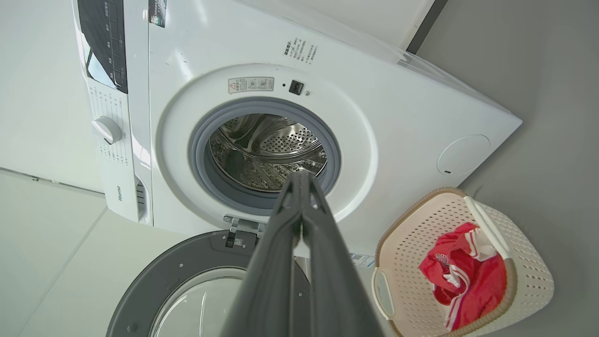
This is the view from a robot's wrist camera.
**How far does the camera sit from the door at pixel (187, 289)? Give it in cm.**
Maybe 52.1 cm.

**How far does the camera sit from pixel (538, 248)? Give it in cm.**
Maybe 40.1 cm.

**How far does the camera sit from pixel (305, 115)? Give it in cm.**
Maybe 45.1 cm.

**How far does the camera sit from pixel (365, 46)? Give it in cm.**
Maybe 39.0 cm.

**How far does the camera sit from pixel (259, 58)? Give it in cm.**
Maybe 36.7 cm.

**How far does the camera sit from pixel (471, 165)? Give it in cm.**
Maybe 51.8 cm.

